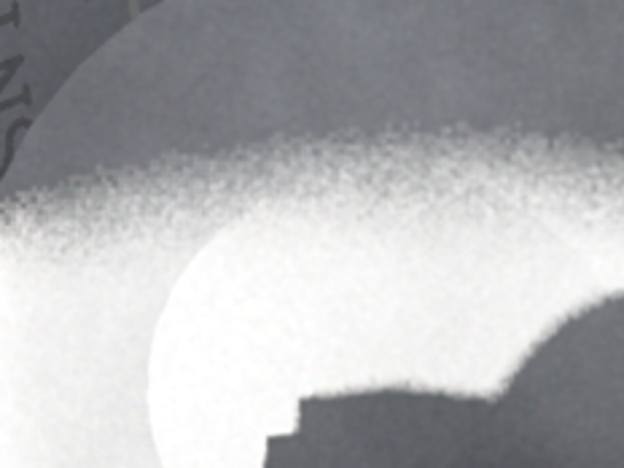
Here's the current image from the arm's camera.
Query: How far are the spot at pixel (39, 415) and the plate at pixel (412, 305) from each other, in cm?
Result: 8.3 centimetres
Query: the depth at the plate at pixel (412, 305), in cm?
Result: 12.4 centimetres
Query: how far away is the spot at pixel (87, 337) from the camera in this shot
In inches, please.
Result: 5.3 inches
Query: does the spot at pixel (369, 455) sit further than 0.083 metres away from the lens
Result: yes
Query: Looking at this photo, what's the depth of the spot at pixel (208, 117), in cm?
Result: 12.1 centimetres
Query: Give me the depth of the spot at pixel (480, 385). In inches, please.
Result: 4.8 inches
